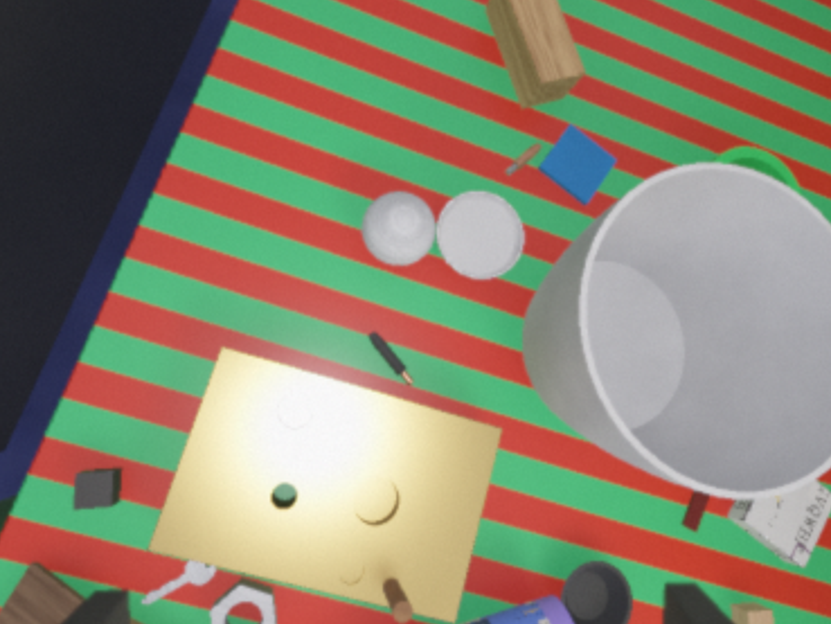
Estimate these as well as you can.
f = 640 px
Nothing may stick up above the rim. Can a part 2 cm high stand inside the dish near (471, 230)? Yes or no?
No

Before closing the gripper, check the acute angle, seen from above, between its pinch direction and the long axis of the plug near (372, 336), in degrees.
49°

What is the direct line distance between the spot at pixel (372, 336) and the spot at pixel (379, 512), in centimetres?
12 cm

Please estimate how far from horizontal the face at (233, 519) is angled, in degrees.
0°

